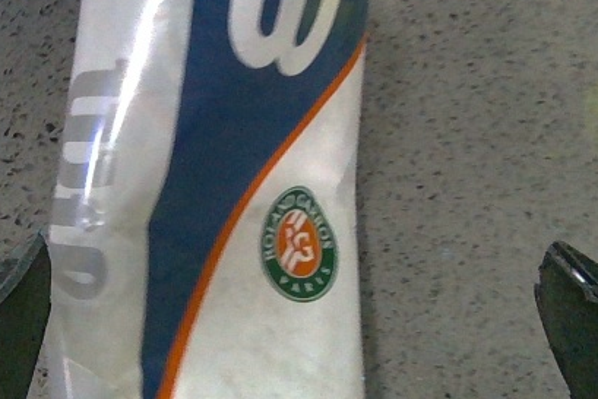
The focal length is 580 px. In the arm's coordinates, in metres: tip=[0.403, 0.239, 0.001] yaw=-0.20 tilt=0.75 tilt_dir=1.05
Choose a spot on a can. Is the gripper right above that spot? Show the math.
Can: at (203, 333)
Spot straight below the gripper: (248, 251)
Error right in the picture ≈ -0.009 m
Error up in the picture ≈ -0.017 m
Picture right, in the arm's axes = (cos(yaw), sin(yaw)) = (cos(-0.20), sin(-0.20)) = (0.980, -0.199)
Picture up, in the arm's axes = (-sin(yaw), cos(yaw)) = (0.199, 0.980)
Move = error right × picture right + error up × picture up = -0.009 × (0.980, -0.199) + (-0.017) × (0.199, 0.980) = (-0.012, -0.015) m
Goal = tip + move = (0.403, 0.239) + (-0.012, -0.015) = (0.391, 0.224) m
Distance to move = √((-0.012)² + (-0.015)²) = 0.019 m
Lined up (within 0.02 m)? 0.019 < 0.02, so yes
